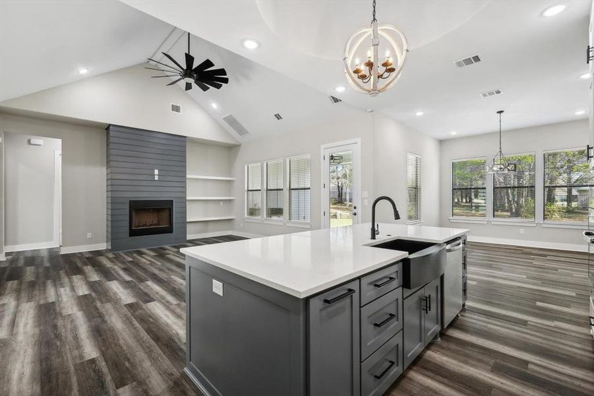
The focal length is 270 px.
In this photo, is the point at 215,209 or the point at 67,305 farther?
the point at 215,209

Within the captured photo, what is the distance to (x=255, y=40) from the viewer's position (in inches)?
118

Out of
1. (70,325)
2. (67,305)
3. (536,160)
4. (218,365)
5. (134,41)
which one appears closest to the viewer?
(218,365)

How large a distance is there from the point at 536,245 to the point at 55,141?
11.9 m

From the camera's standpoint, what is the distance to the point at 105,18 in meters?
3.63

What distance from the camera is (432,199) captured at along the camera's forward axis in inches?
293

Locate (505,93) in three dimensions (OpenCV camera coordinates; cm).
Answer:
(349, -174, 448)

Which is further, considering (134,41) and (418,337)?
(134,41)

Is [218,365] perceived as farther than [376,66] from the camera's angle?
No

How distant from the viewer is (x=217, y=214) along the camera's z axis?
28.1 feet

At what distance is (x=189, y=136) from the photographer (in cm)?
726

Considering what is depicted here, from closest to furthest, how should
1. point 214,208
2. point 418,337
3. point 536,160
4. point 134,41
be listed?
point 418,337, point 134,41, point 536,160, point 214,208

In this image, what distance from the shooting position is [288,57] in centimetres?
337

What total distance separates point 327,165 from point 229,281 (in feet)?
15.8

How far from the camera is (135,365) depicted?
2.01 metres

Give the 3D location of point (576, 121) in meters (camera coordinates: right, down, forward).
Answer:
(6.26, -1.70, 6.01)

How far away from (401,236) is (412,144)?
4814 mm

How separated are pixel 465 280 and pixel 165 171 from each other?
6.68 metres

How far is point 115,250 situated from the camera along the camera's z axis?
6.04 m

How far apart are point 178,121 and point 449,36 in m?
6.26

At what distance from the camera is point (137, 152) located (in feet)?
20.9

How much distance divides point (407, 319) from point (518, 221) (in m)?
6.80

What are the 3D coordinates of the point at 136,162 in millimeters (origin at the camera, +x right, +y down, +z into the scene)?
(-3797, -848, 6340)
